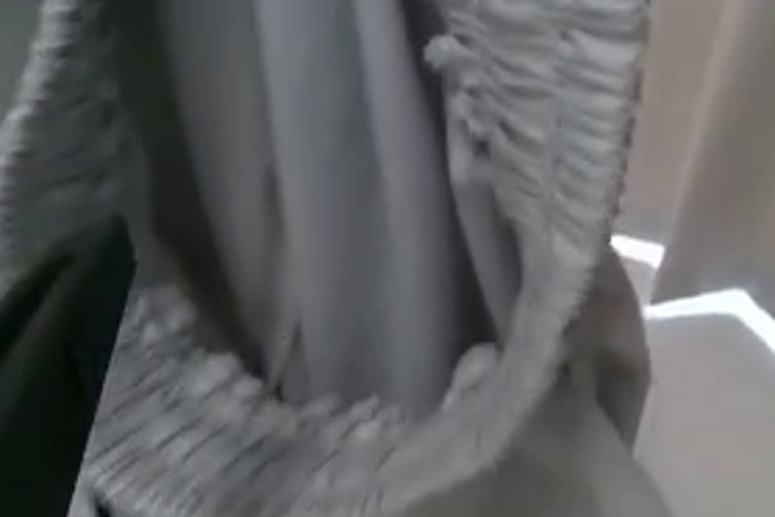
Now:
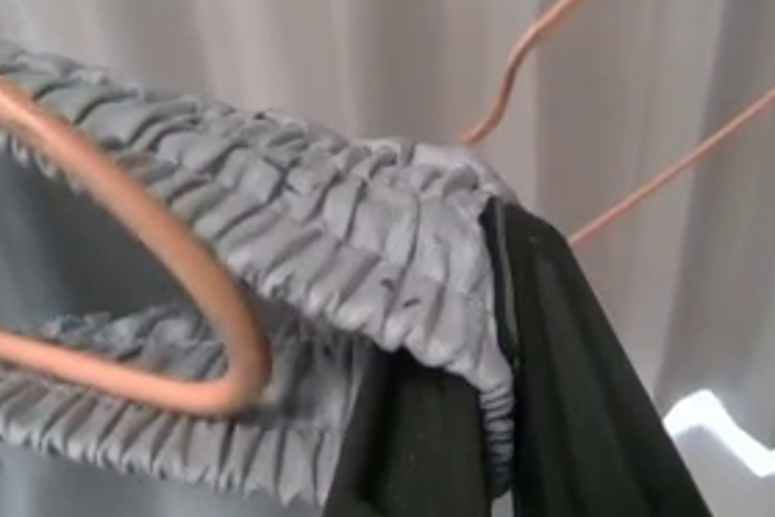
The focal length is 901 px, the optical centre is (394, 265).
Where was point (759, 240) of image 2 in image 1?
out of view
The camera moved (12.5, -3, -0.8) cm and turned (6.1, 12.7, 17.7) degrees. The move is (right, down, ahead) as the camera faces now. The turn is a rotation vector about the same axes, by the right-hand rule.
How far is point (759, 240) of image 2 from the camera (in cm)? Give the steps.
Match in image 1: out of view, so can't triangulate
Depth ≈ 114.1 cm
